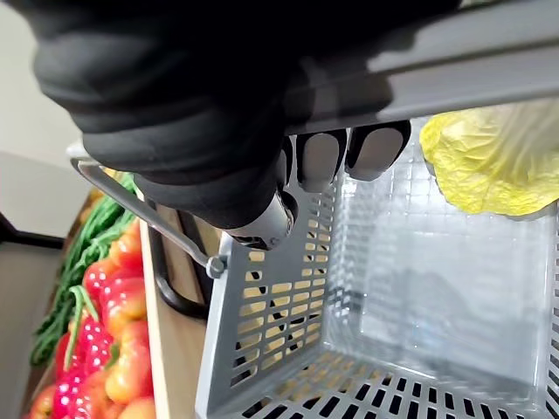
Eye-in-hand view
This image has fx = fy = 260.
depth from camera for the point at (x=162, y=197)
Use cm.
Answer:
7.5 cm
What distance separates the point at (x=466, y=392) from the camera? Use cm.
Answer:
23.4 cm
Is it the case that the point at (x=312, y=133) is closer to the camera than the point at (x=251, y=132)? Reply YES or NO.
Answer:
NO
